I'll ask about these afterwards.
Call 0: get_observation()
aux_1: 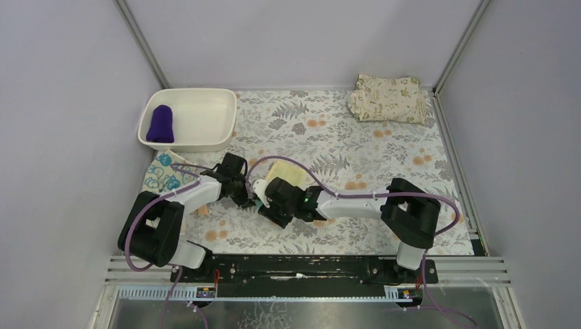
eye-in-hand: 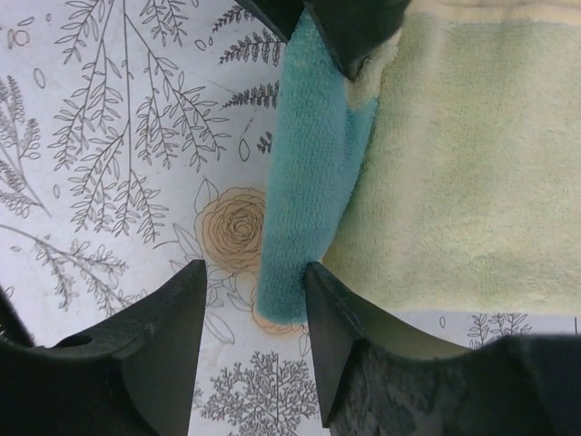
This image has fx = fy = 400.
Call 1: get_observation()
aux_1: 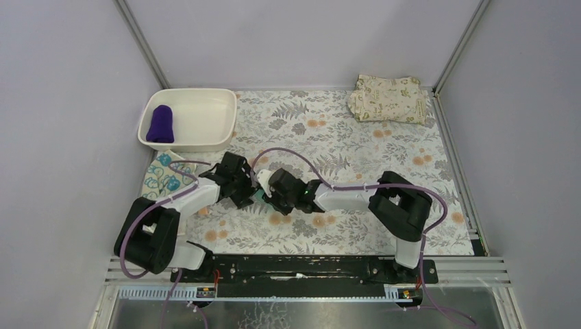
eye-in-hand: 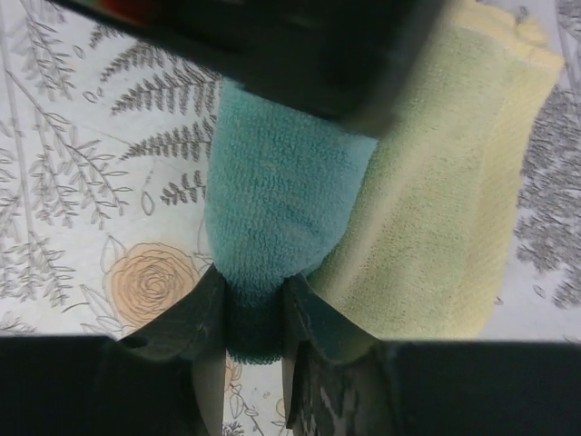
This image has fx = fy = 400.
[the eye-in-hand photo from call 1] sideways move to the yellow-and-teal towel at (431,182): right: 6.3 cm
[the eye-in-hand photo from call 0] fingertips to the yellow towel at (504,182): 10.9 cm
